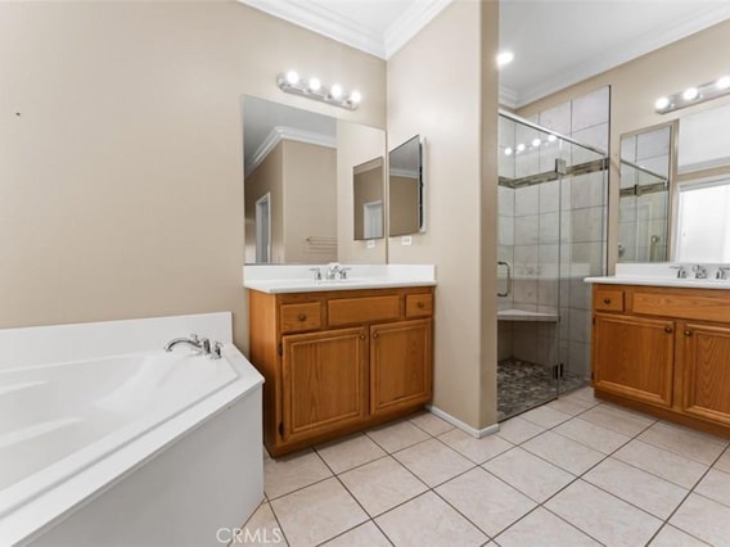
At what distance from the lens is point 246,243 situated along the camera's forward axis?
2020 millimetres

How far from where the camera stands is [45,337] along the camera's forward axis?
1542mm

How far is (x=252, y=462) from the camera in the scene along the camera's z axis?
1.35 m

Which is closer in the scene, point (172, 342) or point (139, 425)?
point (139, 425)

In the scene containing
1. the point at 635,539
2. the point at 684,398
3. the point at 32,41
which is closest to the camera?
the point at 635,539

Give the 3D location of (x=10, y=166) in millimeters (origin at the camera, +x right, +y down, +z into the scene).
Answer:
(-1557, -474, 1475)

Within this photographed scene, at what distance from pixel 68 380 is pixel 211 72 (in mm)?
1739

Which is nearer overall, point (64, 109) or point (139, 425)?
point (139, 425)

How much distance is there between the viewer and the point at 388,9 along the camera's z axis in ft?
6.99

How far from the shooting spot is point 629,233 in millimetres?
2462

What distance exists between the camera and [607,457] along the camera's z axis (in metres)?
1.65

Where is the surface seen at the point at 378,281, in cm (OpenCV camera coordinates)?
(9, 5, 210)

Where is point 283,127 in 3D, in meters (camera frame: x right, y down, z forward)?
(-0.53, -0.95, 2.16)

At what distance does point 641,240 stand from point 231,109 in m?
2.96

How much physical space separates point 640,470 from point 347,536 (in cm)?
141

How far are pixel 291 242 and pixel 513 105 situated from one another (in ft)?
8.79

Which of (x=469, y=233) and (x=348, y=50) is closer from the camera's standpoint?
(x=469, y=233)

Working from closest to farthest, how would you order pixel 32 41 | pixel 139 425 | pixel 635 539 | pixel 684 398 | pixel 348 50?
pixel 139 425 → pixel 635 539 → pixel 32 41 → pixel 684 398 → pixel 348 50

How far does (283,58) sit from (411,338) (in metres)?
1.96

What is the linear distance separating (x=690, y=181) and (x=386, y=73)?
7.37 feet

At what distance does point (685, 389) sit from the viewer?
1.86 metres

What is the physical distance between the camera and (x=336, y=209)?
92.6 inches

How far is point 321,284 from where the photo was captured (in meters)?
1.81
